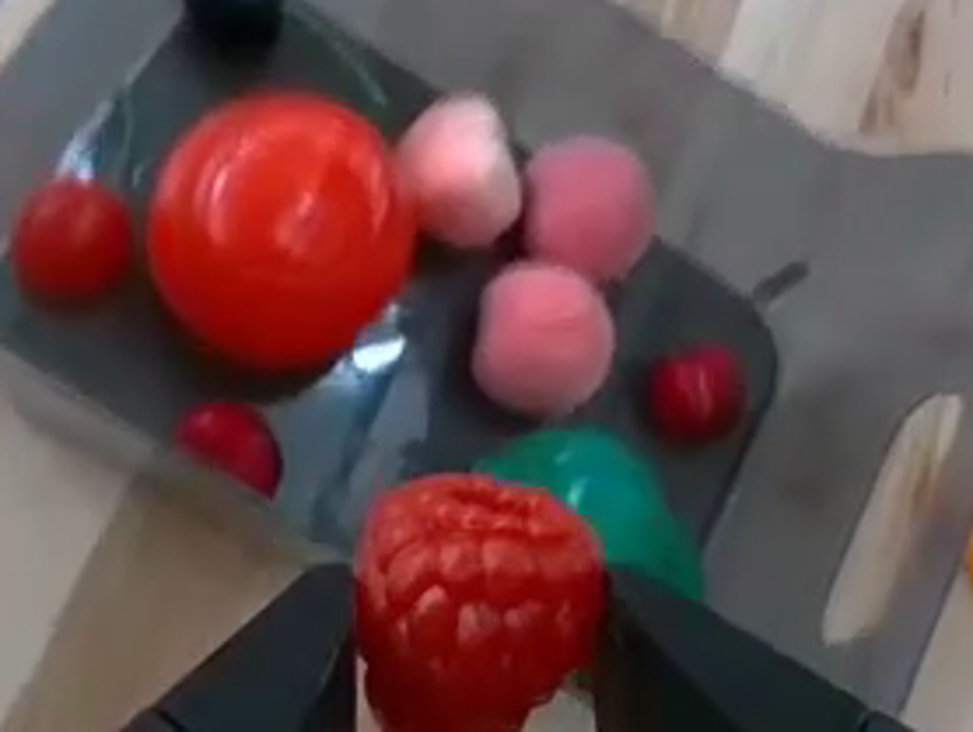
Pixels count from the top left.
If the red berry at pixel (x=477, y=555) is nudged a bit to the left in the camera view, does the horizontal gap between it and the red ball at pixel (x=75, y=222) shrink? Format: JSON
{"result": "yes"}

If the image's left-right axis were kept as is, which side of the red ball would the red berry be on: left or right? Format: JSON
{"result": "right"}

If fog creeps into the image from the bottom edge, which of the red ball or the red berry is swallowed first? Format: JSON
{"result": "the red berry"}

